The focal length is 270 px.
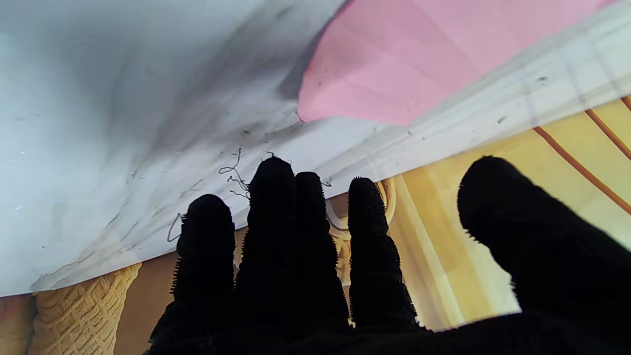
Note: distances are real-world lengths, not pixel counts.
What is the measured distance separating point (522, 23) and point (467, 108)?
0.358 ft

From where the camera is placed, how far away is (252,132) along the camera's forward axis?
0.592 ft

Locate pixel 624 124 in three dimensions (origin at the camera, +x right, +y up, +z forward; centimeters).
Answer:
(47.9, 8.2, 40.5)

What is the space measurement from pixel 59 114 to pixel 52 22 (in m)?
0.051

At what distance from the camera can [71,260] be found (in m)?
0.347

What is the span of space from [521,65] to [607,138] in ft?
1.158

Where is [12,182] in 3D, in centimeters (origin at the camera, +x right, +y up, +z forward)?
(-17.4, -0.3, 15.2)

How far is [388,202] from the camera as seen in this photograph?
0.438 metres

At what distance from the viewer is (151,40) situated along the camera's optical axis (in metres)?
0.097

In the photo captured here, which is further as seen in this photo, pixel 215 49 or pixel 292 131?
pixel 292 131

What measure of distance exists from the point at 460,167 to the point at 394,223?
0.466 ft

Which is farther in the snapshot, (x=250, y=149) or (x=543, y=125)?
(x=543, y=125)

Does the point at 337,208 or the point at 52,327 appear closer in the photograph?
the point at 337,208

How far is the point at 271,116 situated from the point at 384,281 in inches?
4.61

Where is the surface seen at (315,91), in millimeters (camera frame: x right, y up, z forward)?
(1, 50, 157)

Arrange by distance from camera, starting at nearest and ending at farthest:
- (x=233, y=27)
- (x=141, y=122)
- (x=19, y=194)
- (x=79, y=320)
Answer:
(x=233, y=27) → (x=141, y=122) → (x=19, y=194) → (x=79, y=320)

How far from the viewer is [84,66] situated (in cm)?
9.9

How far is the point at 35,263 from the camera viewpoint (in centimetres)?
30.9

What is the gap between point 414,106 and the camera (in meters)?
0.213

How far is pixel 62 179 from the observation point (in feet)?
0.540

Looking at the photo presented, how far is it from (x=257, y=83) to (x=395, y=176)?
35.8 centimetres

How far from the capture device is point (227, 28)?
10.2 centimetres

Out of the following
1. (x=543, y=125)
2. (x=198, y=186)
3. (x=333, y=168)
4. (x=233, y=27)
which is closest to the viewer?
(x=233, y=27)
